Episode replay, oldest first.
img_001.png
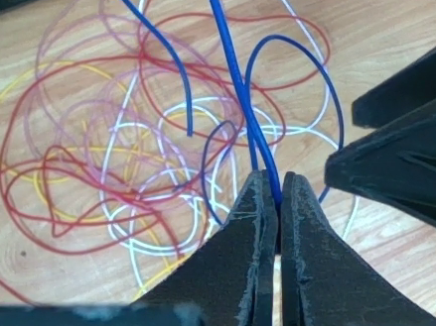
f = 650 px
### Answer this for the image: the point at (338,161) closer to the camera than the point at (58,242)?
yes

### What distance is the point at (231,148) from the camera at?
46.9 cm

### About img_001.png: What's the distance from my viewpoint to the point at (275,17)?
46.9 cm

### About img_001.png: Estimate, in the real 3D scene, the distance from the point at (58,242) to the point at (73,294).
3.7 cm

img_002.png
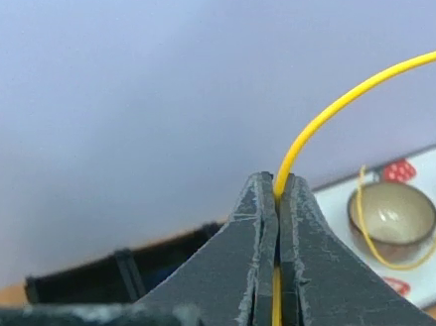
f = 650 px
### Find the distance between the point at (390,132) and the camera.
103.8 cm

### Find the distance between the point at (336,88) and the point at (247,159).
16.6 cm

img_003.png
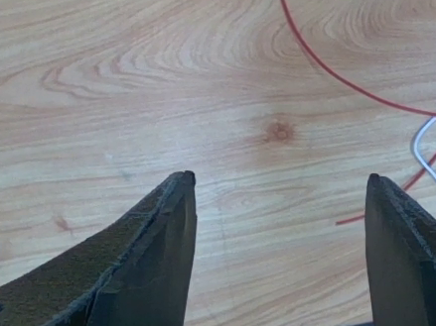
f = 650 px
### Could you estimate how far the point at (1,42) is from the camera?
36.6 cm

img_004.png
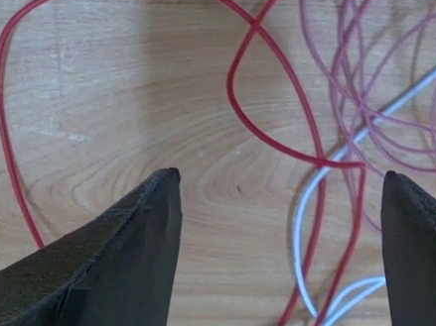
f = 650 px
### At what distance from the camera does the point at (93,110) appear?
19.9 cm

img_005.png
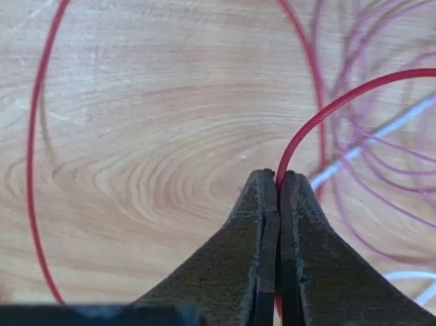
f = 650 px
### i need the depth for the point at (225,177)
23.7 cm

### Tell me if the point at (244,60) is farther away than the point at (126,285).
no

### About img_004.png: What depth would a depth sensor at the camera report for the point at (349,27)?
19.2 cm

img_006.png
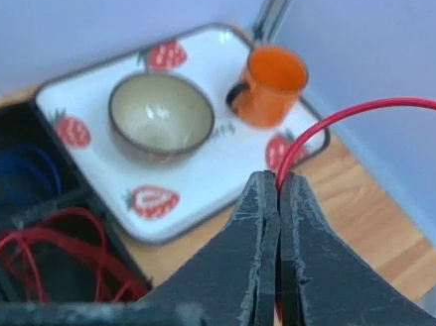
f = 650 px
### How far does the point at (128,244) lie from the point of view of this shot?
75.6 cm

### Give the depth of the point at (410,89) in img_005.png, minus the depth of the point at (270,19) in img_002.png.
-58.3 cm

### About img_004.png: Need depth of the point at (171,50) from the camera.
19.2 cm

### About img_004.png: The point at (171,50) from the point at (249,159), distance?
4.3 cm

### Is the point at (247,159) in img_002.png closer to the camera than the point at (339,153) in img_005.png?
no

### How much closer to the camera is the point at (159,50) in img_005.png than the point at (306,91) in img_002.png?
69.0 cm

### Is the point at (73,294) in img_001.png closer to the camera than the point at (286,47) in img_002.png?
yes

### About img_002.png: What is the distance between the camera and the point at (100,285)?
91.2 cm

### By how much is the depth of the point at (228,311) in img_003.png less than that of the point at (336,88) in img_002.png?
55.5 cm

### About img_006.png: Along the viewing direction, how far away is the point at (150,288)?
65.1 cm

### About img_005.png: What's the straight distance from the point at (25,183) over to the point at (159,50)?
6.8 cm

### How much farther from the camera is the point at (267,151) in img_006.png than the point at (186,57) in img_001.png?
42.0 cm

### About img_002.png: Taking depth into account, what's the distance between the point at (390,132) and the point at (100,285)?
50.7 cm

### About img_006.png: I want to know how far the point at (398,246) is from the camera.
86.3 cm

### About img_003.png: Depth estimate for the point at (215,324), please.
37.4 cm

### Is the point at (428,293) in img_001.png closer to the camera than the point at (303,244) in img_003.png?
no

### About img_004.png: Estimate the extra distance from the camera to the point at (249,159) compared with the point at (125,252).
10.6 cm

